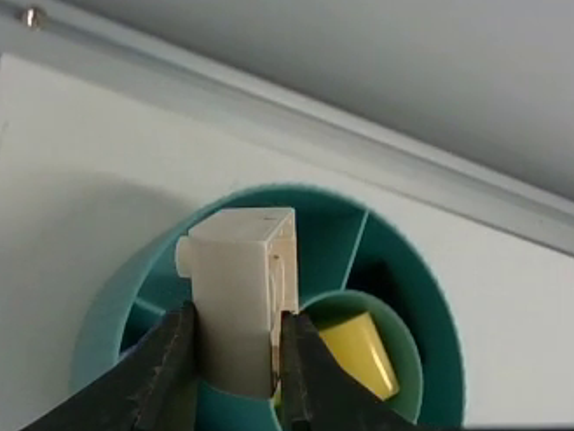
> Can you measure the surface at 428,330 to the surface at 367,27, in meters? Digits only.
0.17
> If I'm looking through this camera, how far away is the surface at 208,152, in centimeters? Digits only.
35
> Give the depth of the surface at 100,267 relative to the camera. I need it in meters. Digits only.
0.31
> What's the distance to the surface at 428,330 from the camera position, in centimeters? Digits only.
30
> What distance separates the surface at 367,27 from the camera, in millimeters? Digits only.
364
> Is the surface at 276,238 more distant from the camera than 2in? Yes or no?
Yes
